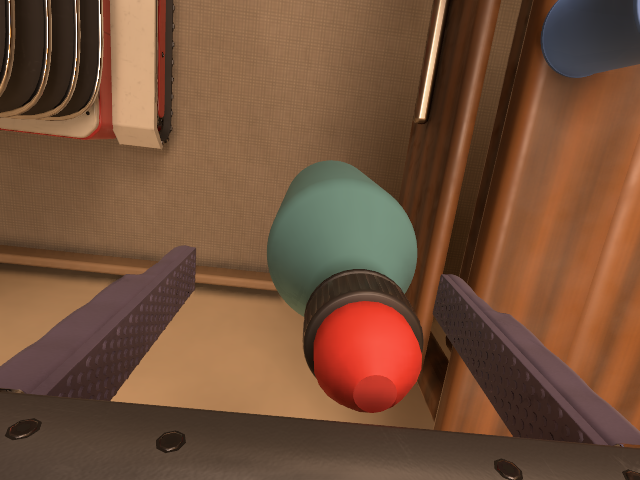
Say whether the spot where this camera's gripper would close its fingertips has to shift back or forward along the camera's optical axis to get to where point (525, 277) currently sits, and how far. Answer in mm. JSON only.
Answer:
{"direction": "forward", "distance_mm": 132}

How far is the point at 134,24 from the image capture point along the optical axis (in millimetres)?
872

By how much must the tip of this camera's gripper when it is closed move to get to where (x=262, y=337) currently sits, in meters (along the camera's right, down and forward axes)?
(-0.135, 0.208, 0.708)

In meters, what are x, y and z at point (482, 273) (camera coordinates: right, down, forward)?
(0.144, 0.030, 0.344)

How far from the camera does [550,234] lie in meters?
0.329

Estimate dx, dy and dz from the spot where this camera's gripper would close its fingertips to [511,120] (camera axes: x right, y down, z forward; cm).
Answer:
(15.8, -12.0, 11.1)

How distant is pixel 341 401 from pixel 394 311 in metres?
0.026

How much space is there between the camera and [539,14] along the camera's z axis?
0.965 ft

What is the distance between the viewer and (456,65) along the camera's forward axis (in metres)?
0.374

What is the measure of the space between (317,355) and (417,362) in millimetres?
25

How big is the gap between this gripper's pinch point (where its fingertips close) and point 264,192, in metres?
0.952

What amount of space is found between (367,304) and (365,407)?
0.082 ft

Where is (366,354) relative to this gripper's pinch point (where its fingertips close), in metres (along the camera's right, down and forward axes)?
(0.012, 0.004, -0.117)

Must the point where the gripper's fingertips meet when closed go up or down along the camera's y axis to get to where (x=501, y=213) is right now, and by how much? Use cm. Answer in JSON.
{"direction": "up", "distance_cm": 4.5}

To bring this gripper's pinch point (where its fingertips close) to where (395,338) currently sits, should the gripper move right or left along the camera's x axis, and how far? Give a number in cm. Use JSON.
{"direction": "right", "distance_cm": 1.9}

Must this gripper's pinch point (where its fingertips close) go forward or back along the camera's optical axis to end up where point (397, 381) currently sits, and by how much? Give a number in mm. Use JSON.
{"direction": "back", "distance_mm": 119}

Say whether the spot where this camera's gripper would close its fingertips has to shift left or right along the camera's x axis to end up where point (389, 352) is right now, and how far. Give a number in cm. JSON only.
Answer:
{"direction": "right", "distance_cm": 1.7}

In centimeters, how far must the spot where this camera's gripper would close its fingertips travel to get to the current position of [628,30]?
22.1

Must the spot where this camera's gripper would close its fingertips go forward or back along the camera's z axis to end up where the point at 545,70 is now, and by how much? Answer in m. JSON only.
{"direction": "forward", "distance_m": 0.088}

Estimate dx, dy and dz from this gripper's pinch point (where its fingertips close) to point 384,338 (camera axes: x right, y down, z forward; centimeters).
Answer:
(1.6, 0.1, -11.5)
